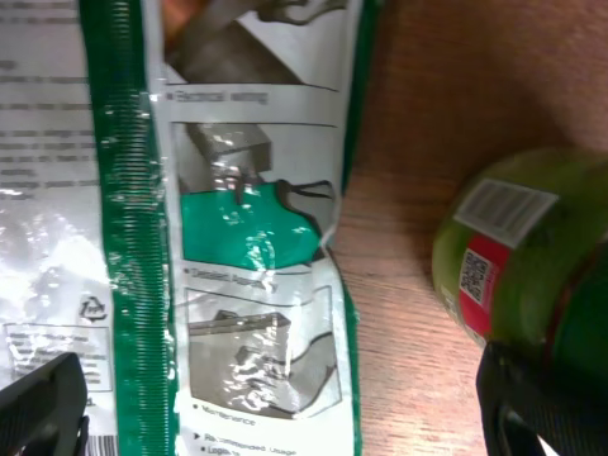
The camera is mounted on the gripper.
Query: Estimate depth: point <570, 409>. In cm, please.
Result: About 7.0 centimetres.
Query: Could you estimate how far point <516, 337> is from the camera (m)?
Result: 0.092 metres, roughly.
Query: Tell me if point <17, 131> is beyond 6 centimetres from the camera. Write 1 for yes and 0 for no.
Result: 1
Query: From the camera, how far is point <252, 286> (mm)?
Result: Its depth is about 121 millimetres.
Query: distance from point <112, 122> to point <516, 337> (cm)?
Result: My estimate is 11.4 centimetres.
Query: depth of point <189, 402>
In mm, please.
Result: Looks like 131 millimetres.
